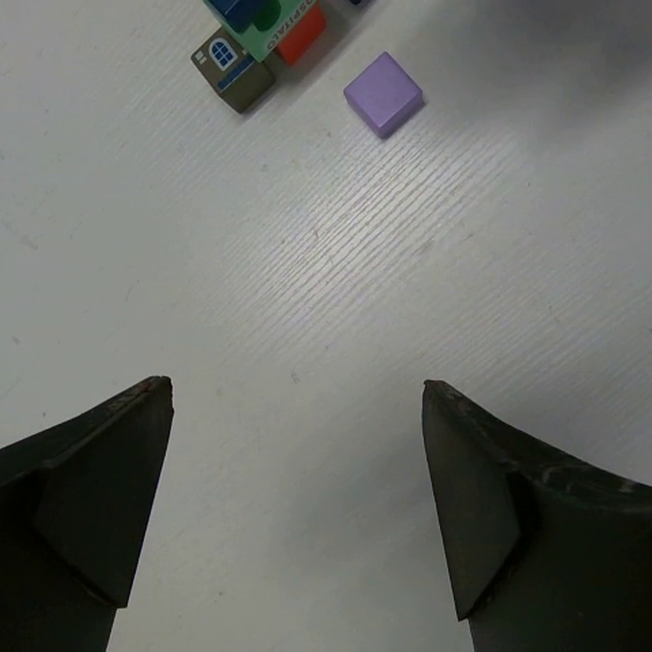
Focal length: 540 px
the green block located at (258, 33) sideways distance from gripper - Left: 2.2 cm
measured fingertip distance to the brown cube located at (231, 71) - 20.2 cm
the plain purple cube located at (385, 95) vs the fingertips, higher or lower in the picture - Higher
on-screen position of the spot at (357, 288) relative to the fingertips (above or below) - Above
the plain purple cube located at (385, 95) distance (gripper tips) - 19.2 cm
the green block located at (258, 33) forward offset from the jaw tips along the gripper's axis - 18.7 cm
